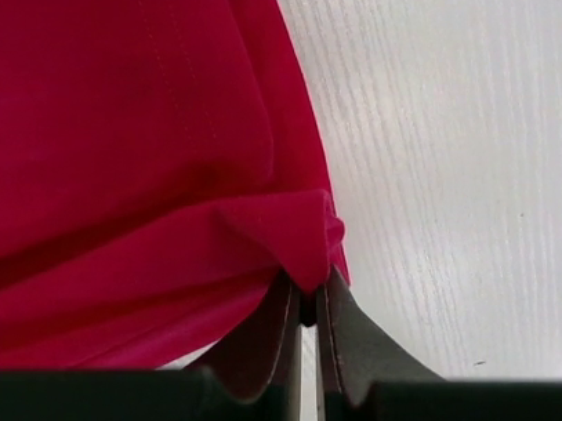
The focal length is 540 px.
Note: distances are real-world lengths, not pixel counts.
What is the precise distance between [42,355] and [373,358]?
0.145m

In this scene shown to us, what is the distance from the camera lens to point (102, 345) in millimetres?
188

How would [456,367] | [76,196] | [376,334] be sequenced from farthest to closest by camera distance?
[456,367] > [76,196] > [376,334]

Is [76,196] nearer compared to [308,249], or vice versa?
[308,249]

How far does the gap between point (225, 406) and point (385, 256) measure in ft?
0.569

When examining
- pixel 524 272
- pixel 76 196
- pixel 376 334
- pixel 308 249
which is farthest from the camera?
pixel 524 272

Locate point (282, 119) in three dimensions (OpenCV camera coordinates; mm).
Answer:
(1, -28, 165)

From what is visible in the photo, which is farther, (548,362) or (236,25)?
(548,362)

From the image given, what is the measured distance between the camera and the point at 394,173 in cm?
18.8

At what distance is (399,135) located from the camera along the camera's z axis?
181 mm

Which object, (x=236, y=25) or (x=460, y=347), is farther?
(x=460, y=347)

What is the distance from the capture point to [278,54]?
15.7cm

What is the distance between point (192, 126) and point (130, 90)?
20mm

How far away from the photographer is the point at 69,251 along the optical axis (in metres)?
0.176

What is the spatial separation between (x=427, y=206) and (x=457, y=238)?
0.022 meters

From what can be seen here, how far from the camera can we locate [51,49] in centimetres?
14.7

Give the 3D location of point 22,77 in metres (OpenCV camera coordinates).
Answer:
(-0.070, -0.036, 0.150)

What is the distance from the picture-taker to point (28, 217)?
16.7 cm

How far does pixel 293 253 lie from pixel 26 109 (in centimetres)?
8.4

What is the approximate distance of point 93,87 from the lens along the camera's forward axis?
0.154 m

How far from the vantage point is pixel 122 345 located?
0.619ft

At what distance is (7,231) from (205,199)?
0.060 meters

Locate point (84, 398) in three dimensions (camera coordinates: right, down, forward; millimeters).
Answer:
(-12, 11, 33)
